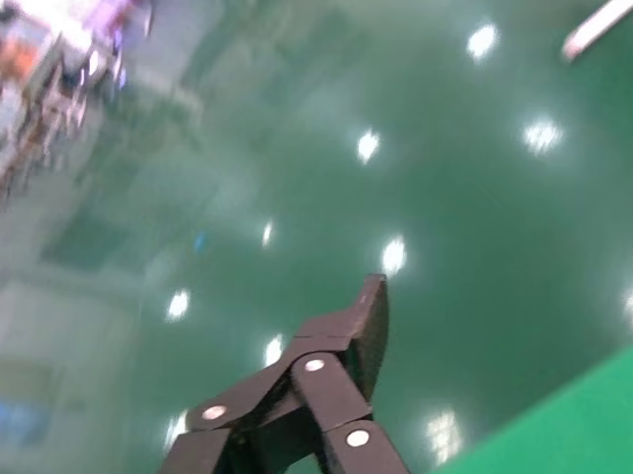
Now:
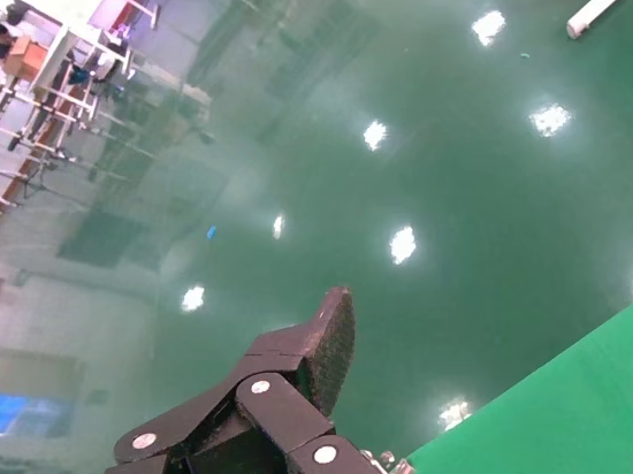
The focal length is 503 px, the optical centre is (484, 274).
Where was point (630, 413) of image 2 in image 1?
[620, 460]
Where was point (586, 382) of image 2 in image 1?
[576, 425]
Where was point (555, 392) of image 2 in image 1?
[544, 434]
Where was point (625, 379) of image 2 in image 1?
[616, 423]
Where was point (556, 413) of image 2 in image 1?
[545, 455]
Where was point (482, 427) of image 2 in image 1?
[469, 466]
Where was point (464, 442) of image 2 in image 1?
out of view
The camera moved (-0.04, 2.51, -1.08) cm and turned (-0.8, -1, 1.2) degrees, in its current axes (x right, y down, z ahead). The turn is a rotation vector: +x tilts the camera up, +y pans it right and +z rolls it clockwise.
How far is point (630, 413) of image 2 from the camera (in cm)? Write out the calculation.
In image 1: (620, 460)
Lens distortion: small
Without the rotation = (620, 460) rotated by (0.8, 1, -1.2) degrees = (633, 450)
Parallax in y = 450 − 413 = 37 px
Pixels from centre = 450 − 274 = 176 px
Depth = (focal length × move down − pixels from centre × move ahead) / parallax = (503 × 2.51 − 176 × (-1.08)) / 37 = (1262.53 − (-190.08)) / 37 = 1452.61 / 37 = 39.3 cm
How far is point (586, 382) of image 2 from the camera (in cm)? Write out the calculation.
In image 1: (576, 425)
Lens distortion: small
Without the rotation = (576, 425) rotated by (0.8, 1, -1.2) degrees = (588, 416)
Parallax in y = 416 − 382 = 34 px
Pixels from centre = 416 − 274 = 142 px
Depth = (focal length × move down − pixels from centre × move ahead) / parallax = (503 × 2.51 − 142 × (-1.08)) / 34 = (1262.53 − (-153.36)) / 34 = 1415.89 / 34 = 41.6 cm
